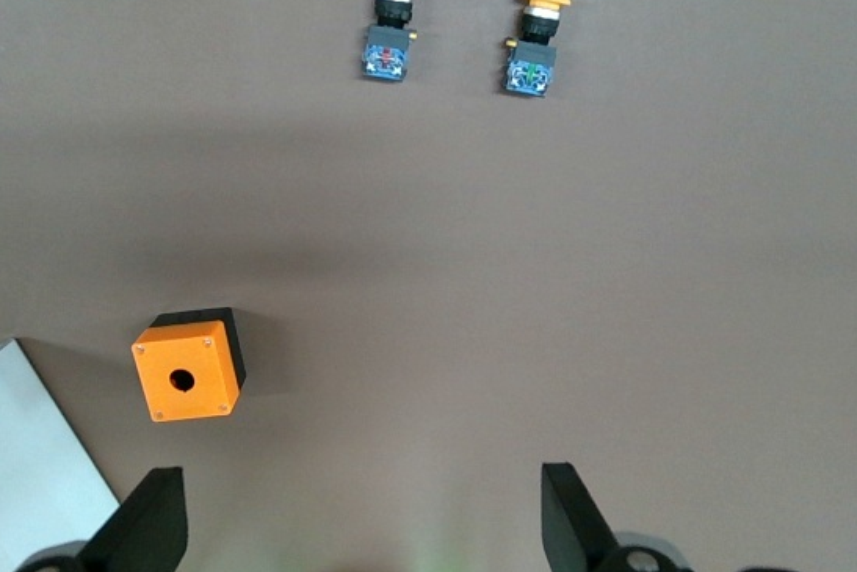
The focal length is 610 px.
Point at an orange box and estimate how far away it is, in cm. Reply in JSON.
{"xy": [185, 364], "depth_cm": 51.6}
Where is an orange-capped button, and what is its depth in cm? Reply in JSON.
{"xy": [536, 41], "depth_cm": 47.9}
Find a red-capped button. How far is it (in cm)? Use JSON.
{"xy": [392, 24], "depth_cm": 47.1}
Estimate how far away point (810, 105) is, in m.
0.513
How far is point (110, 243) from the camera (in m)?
0.545
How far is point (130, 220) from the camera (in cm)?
53.9
